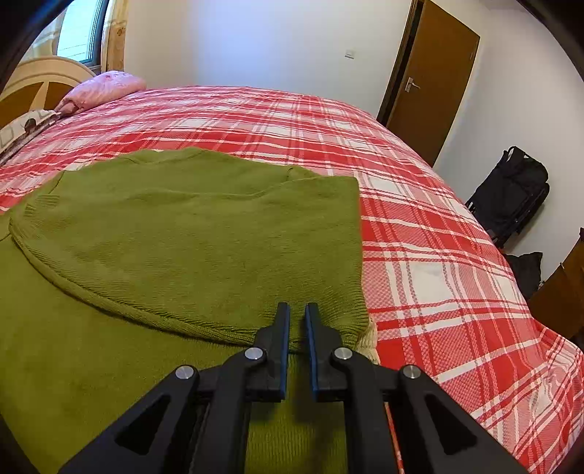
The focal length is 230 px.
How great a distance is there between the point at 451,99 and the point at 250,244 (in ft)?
8.778

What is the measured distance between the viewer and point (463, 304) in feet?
0.513

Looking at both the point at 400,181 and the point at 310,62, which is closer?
the point at 400,181

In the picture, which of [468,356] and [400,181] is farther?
[400,181]

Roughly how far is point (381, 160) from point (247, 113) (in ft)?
1.050

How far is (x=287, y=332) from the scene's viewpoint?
0.309ft

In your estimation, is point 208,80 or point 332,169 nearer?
point 332,169

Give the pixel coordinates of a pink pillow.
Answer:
(106, 88)

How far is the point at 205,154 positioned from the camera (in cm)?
23.6

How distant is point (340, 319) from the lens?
0.118 metres

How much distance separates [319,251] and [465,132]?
104.85 inches

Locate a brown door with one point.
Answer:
(431, 80)

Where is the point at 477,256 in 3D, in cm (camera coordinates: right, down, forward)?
(23.2, 0.7, 21.5)

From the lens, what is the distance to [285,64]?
149.2cm

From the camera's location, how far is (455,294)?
0.163 meters

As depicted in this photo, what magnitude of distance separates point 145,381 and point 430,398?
12.5cm

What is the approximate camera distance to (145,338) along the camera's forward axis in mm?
95

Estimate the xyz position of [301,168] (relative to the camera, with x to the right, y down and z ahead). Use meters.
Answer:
(0.007, -0.089, 0.230)

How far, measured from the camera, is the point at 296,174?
217 millimetres
